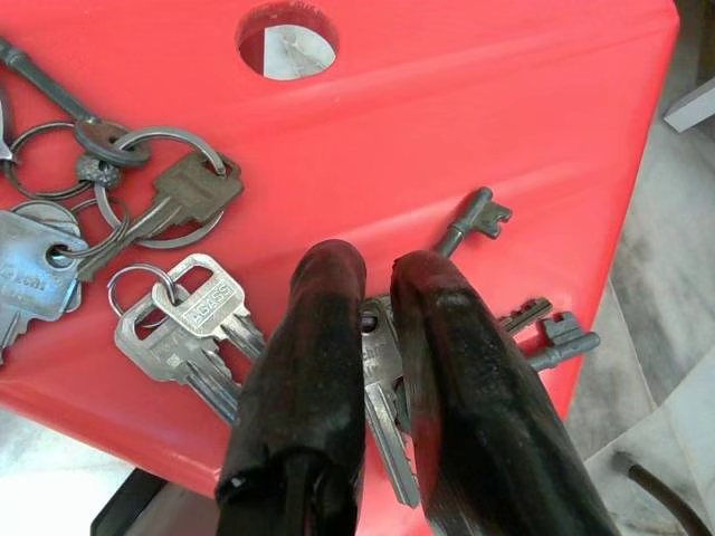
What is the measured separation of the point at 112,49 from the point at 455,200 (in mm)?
114

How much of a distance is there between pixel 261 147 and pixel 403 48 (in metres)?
0.063

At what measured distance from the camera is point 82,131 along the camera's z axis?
118 mm

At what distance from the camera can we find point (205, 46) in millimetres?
142

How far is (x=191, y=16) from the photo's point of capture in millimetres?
143

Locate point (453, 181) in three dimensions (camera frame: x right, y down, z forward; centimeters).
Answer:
(3.2, -2.6, 14.7)

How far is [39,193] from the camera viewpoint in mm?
118

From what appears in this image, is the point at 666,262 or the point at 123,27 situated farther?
the point at 666,262

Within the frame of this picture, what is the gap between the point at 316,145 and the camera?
0.464ft

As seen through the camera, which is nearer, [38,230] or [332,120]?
[38,230]

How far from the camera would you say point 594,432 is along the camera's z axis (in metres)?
0.623

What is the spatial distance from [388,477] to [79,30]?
157 mm

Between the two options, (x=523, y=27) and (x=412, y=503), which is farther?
(x=523, y=27)

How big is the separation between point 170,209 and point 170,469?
0.068 meters

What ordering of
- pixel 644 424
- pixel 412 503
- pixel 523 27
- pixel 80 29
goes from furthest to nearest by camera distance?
pixel 644 424
pixel 523 27
pixel 80 29
pixel 412 503

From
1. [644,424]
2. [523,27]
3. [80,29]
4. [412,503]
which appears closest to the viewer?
[412,503]

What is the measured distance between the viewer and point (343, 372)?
0.063m

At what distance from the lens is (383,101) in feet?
0.491

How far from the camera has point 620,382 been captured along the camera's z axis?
0.645 metres

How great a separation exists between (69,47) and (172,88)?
31 mm

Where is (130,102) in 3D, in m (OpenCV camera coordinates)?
(-0.066, -0.047, 0.132)

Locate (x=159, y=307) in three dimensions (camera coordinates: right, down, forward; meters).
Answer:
(-0.050, 0.012, 0.115)

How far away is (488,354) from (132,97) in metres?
0.125
